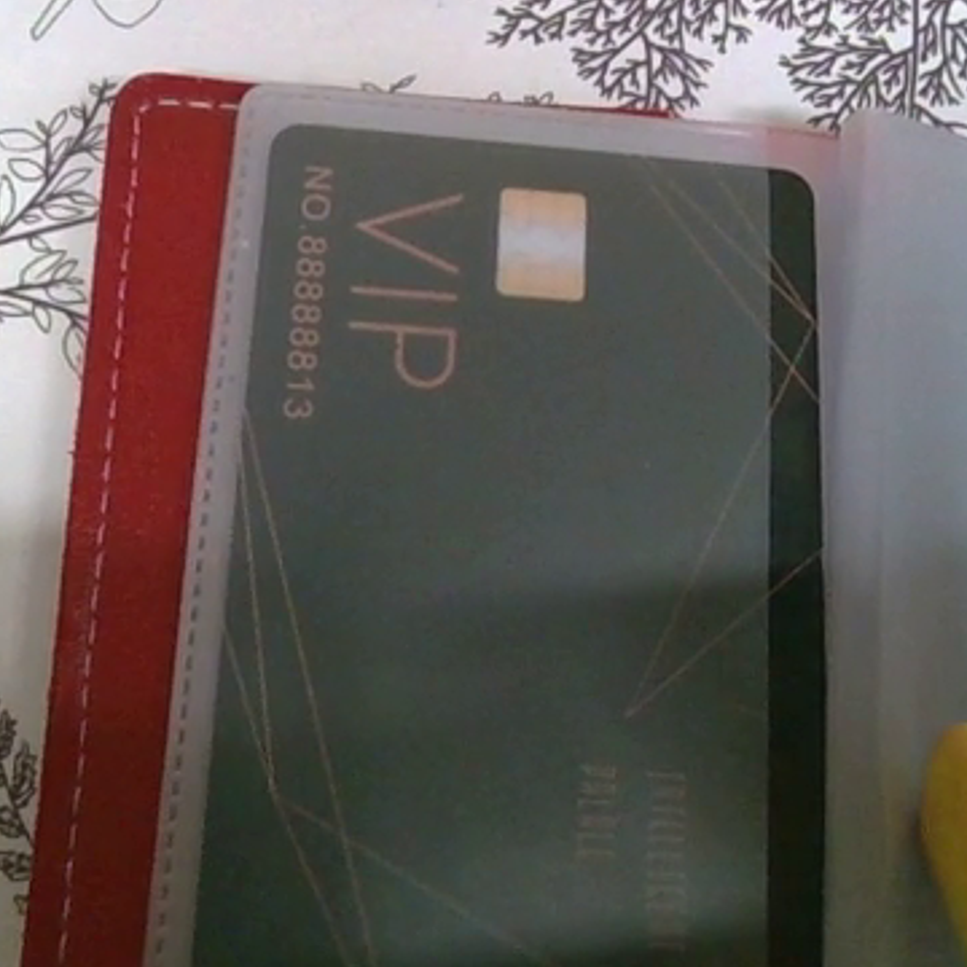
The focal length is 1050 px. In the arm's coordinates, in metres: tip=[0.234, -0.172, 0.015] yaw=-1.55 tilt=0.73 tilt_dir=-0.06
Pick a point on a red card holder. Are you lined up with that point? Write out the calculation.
Red card holder: at (127, 560)
Going straight down, the gripper lands at: (402, 782)
Gap right in the picture ≈ -0.025 m
Gap up in the picture ≈ 0.020 m
Picture right, in the arm's axes = (cos(yaw), sin(yaw)) = (cos(-1.55), sin(-1.55)) = (0.021, -1.000)
Picture up, in the arm's axes = (-sin(yaw), cos(yaw)) = (1.000, 0.021)
Move = gap right · picture right + gap up · picture up = -0.025 · (0.021, -1.000) + 0.020 · (1.000, 0.021) = (0.019, 0.025) m
Target = tip + move = (0.234, -0.172) + (0.019, 0.025) = (0.253, -0.147) m
Distance to move = √(0.019² + 0.025²) = 0.031 m
Lined up (within 0.02 m)? 0.031 ≥ 0.02, so no
